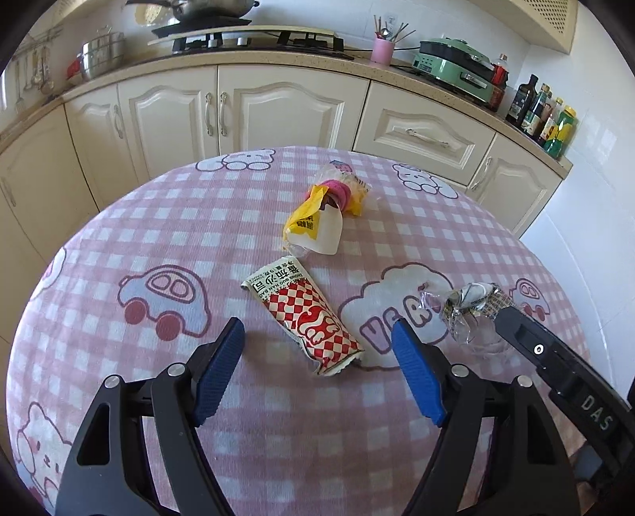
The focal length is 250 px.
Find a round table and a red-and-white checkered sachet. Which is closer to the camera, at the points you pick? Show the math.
Round table: at (119, 222), depth ≈ 15.1 cm
Red-and-white checkered sachet: at (305, 317), depth ≈ 12.5 cm
Depths: 12.5 < 15.1
Closer to the camera: red-and-white checkered sachet
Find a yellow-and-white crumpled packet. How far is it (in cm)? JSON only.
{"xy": [321, 210], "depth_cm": 14.3}
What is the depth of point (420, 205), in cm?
21.9
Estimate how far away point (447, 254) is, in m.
0.18
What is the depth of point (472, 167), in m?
0.63
